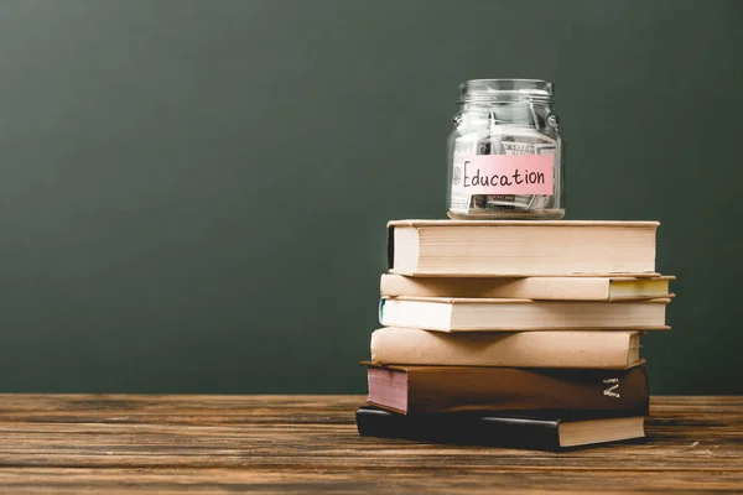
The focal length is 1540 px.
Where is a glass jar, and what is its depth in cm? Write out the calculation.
Location: (505, 152)
Endpoints: (504, 218), (505, 79)
Apparent size = sqrt((505 - 504)**2 + (218 - 79)**2) = 139 px
Physical size ~ 10.9 cm
Depth = focal length * physical size / apparent size = 1540 * 10.9 / 139 = 120.8 cm
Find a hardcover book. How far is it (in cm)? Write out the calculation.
Location: (528, 288)
Endpoints: (379, 286), (671, 293)
Apparent size = sqrt((671 - 379)**2 + (293 - 286)**2) = 292 px
Physical size ~ 22.4 cm
Depth = focal length * physical size / apparent size = 1540 * 22.4 / 292 = 118.1 cm
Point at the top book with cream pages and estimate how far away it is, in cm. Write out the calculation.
Location: (521, 248)
Endpoints: (388, 248), (653, 250)
Apparent size = sqrt((653 - 388)**2 + (250 - 248)**2) = 265 px
Physical size ~ 20.3 cm
Depth = focal length * physical size / apparent size = 1540 * 20.3 / 265 = 118.0 cm
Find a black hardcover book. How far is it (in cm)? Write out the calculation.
Location: (497, 428)
Endpoints: (358, 426), (643, 433)
Apparent size = sqrt((643 - 358)**2 + (433 - 426)**2) = 285 px
Physical size ~ 21.7 cm
Depth = focal length * physical size / apparent size = 1540 * 21.7 / 285 = 117.3 cm
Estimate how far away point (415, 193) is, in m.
1.516
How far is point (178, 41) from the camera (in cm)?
152.4
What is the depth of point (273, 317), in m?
1.527
